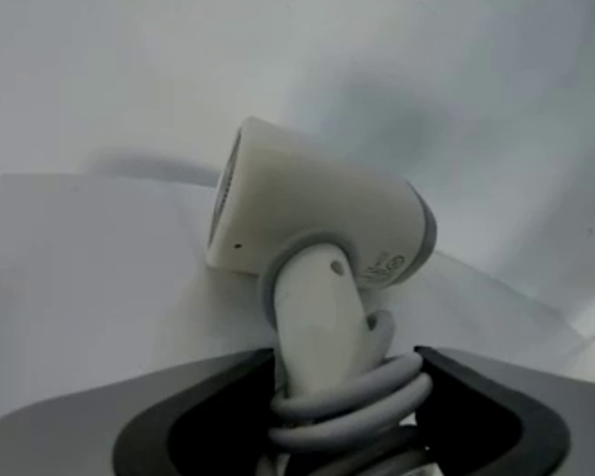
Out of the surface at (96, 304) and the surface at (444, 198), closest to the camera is the surface at (96, 304).
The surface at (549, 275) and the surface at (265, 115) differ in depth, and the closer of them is the surface at (265, 115).
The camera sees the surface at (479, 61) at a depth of 15.5 cm.
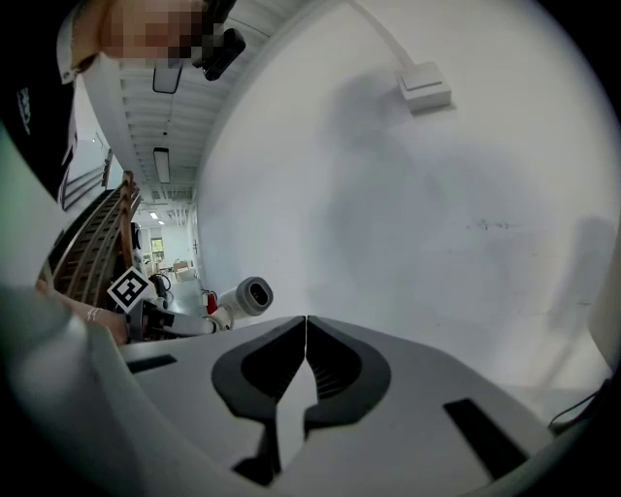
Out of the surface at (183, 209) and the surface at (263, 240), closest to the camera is the surface at (263, 240).
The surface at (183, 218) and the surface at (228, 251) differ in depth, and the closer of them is the surface at (228, 251).
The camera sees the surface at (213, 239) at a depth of 152.2 cm.
